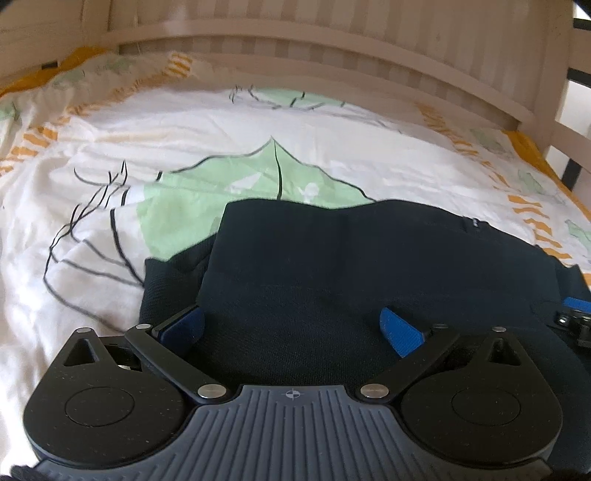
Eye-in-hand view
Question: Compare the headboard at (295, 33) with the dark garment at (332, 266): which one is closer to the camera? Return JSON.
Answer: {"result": "dark garment"}

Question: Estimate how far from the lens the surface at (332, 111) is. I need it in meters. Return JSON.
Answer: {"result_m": 0.484}

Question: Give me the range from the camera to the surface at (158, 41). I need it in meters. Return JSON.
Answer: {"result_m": 0.729}

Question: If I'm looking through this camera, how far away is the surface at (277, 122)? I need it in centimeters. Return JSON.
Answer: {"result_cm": 34.2}

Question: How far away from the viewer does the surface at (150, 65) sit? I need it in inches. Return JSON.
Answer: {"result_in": 26.3}

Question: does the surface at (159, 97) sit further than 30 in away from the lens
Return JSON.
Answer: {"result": false}

